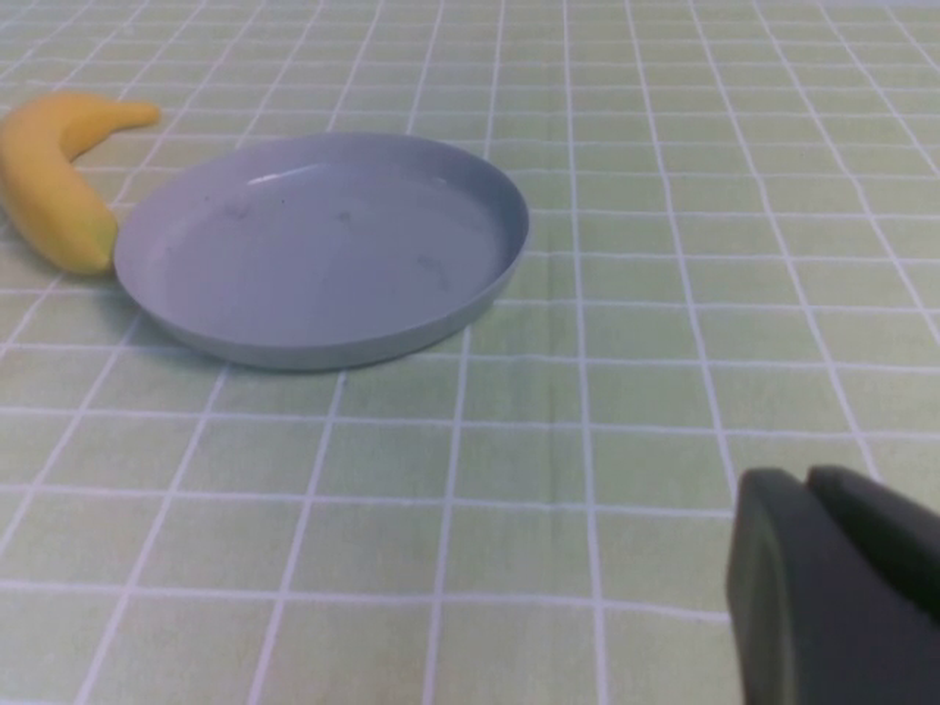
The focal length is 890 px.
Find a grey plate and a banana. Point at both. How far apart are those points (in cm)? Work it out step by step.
Grey plate: pixel (331, 250), depth ~ 42.7 cm
Banana: pixel (53, 206), depth ~ 40.9 cm
Gap across the image ~ 12.4 cm
Depth gap = 42.7 - 40.9 = 1.8 cm
Straight-line distance = sqrt(gap across the image**2 + depth gap**2) = sqrt(12.4**2 + 1.8**2) = 12.5 cm
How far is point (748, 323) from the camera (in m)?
0.385
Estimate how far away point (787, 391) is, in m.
0.353
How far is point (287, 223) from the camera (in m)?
0.445
